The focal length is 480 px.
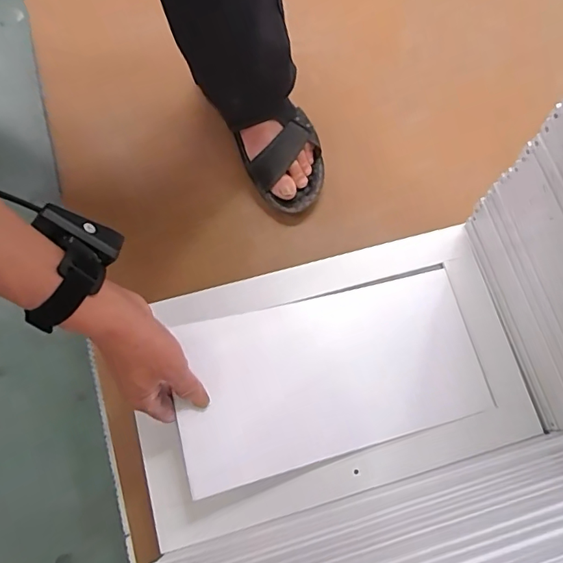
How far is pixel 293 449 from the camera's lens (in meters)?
0.535

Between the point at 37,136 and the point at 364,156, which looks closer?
the point at 364,156

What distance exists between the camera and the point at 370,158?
31.36 inches

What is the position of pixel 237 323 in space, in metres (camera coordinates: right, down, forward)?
(-0.052, 0.050, 0.577)

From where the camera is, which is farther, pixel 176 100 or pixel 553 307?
pixel 176 100

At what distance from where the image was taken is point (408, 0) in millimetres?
821

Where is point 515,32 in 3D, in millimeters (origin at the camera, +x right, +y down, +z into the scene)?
(378, -400, 755)

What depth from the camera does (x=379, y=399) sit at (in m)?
0.549

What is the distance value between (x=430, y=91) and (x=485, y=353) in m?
0.481

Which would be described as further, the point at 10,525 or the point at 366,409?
the point at 10,525

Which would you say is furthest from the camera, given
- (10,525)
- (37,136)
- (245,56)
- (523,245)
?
(37,136)

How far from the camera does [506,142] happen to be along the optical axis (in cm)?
74.8

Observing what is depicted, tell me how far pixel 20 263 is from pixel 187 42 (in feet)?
1.134

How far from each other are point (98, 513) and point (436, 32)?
3.086 ft

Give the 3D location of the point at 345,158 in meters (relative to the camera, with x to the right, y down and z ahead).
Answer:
(0.106, -0.204, 0.788)

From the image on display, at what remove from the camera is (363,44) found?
83.8 centimetres

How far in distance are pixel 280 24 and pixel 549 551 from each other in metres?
0.538

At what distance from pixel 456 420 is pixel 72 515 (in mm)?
560

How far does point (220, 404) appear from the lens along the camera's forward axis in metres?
0.543

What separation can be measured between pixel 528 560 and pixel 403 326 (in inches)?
12.19

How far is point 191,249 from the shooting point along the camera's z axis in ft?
2.370

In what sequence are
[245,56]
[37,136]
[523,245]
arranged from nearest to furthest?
[523,245] < [245,56] < [37,136]

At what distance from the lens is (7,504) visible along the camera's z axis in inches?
27.75
